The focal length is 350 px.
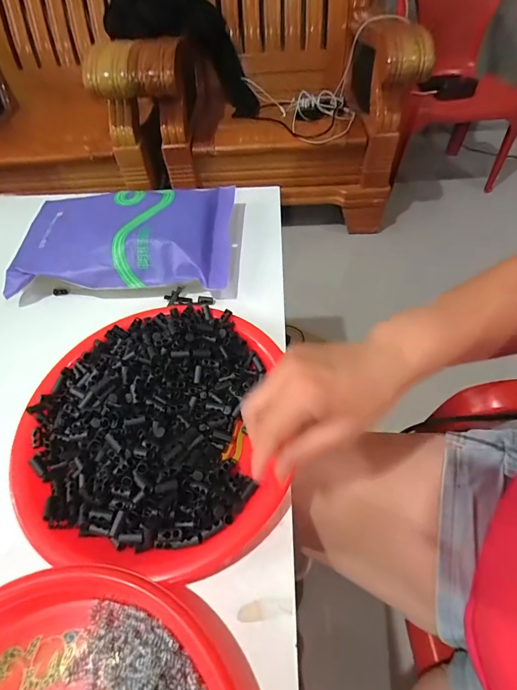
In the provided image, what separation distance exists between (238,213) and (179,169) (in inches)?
26.78

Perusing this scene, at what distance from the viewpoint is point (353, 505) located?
33.6 cm

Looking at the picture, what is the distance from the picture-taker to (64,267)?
424 millimetres

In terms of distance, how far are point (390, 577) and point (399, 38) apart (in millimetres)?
1085

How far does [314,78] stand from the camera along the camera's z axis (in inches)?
51.85

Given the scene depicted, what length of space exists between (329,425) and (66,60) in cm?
168.0

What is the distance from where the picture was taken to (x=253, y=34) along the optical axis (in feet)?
4.089

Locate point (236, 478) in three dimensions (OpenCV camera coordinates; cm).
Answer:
(-1.9, 11.2, 30.0)

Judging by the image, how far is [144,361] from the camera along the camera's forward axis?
34.7cm

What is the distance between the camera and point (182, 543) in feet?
0.892

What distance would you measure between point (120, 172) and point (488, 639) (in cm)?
128.1

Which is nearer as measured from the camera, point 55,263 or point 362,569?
point 362,569

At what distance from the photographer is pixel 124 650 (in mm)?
246

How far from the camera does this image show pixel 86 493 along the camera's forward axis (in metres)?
0.295

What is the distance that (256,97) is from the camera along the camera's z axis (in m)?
1.296

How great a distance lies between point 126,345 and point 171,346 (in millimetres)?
50

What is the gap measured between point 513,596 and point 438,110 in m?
1.445

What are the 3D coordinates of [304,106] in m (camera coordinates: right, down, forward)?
(0.147, -0.768, 1.093)

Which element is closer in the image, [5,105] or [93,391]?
[93,391]

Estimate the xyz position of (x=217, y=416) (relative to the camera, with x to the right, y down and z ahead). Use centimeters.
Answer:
(-3.9, 6.7, 33.3)

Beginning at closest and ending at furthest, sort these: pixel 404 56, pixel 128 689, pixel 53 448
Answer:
pixel 128 689, pixel 53 448, pixel 404 56

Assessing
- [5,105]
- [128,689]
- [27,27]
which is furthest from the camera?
[5,105]

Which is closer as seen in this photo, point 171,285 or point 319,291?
point 171,285
